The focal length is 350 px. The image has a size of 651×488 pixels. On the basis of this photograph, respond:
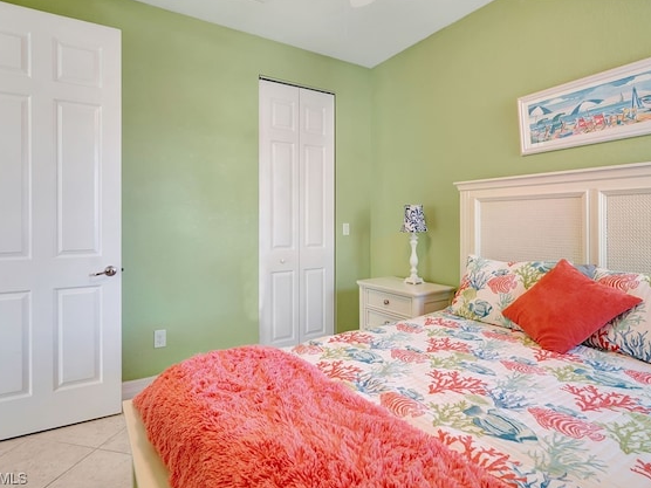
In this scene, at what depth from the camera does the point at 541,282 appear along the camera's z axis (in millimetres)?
1671

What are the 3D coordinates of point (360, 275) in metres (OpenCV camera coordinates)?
(0.34, 0.31, 3.42)

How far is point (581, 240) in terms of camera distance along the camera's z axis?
190cm

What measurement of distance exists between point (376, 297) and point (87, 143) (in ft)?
7.26

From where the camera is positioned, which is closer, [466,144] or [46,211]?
[46,211]

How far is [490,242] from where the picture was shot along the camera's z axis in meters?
2.36

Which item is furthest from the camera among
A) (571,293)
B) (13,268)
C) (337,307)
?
(337,307)

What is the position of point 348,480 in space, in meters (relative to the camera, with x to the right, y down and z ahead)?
(0.04, 0.45, 0.67)

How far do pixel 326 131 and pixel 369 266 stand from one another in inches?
53.5

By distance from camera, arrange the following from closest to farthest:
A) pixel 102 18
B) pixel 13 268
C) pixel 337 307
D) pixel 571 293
pixel 571 293
pixel 13 268
pixel 102 18
pixel 337 307

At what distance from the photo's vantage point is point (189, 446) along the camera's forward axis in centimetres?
88

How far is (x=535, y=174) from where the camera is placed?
207cm

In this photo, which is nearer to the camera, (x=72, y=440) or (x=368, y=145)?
(x=72, y=440)

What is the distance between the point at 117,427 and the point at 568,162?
3024 mm

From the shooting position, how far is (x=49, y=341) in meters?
1.93

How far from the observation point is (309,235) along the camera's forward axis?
3108 millimetres

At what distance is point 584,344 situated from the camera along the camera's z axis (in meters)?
1.51

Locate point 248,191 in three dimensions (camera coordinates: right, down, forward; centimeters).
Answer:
(-61, -42, 277)

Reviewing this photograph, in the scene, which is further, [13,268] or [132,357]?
[132,357]

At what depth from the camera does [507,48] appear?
7.53 ft

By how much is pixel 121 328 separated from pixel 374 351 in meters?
1.69

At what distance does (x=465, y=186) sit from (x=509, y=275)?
83 cm

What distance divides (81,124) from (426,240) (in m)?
2.51
